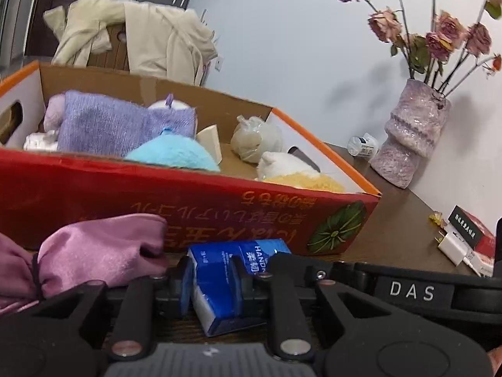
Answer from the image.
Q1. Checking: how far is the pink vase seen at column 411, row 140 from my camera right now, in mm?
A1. Roughly 512 mm.

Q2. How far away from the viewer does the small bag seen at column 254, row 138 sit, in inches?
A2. I'd estimate 13.7 in.

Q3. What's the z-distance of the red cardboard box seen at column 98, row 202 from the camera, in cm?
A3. About 14.7 cm.

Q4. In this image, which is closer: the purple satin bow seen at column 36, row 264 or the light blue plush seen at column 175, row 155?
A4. the purple satin bow

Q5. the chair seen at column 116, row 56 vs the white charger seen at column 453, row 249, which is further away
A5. The chair is further.

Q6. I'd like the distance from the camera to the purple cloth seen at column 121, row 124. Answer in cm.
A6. 24.3 cm, roughly.

